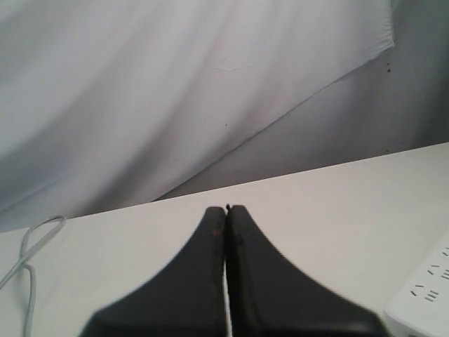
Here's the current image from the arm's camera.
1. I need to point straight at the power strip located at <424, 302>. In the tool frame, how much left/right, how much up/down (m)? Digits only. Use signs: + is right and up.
[0.197, -0.188]
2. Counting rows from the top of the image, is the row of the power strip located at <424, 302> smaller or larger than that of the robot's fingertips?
larger
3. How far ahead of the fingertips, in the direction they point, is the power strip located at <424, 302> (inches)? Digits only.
6.7
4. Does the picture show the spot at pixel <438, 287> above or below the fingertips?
below
